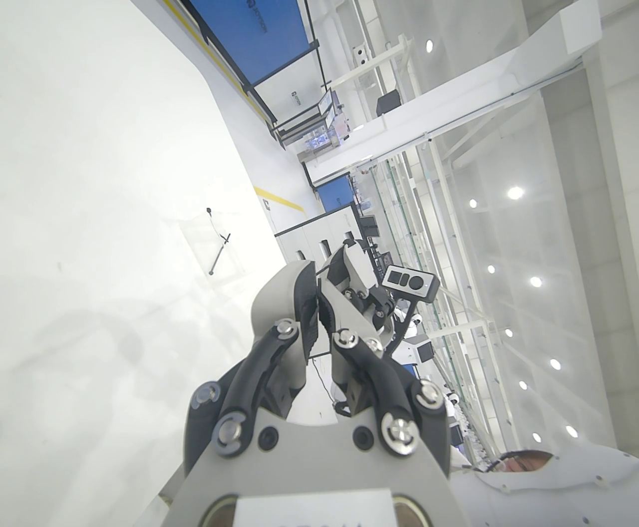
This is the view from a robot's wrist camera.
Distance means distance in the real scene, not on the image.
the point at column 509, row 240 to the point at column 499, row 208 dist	1.7 feet
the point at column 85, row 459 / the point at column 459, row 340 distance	18.4 feet
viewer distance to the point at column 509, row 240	11.4 feet
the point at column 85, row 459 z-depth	0.4 feet
